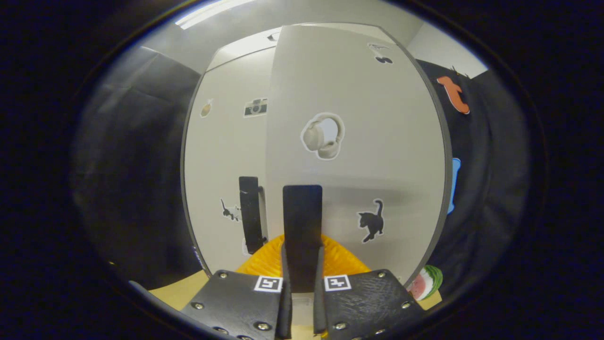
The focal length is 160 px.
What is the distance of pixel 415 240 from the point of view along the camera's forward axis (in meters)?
0.150

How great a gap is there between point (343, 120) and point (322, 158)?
2.26 inches

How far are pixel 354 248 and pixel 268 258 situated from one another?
12.0cm

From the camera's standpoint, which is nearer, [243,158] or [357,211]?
[357,211]

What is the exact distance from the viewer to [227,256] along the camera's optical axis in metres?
0.239

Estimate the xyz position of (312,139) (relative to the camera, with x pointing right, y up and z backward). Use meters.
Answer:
(0.011, 0.044, -0.168)

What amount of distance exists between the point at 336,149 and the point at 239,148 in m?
0.151

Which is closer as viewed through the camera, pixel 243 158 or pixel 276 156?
pixel 276 156

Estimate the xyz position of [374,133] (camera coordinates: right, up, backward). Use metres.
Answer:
(0.083, 0.053, -0.157)

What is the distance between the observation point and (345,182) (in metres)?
0.165

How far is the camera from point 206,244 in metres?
0.256

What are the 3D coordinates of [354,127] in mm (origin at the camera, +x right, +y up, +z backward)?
(59, 60, -161)

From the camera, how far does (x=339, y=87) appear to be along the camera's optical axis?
0.529ft

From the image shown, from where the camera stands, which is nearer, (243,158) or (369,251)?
(369,251)

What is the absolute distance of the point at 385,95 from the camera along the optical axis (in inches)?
5.98

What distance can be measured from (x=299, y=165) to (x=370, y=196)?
91 millimetres

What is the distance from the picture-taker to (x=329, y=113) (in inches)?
6.47

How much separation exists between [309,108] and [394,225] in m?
0.195

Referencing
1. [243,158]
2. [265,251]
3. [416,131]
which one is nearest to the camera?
[265,251]

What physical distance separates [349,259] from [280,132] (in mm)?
165

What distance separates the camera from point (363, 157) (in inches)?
6.31

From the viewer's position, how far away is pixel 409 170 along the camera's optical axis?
15.1 centimetres

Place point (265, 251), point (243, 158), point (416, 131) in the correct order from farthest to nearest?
point (243, 158)
point (416, 131)
point (265, 251)
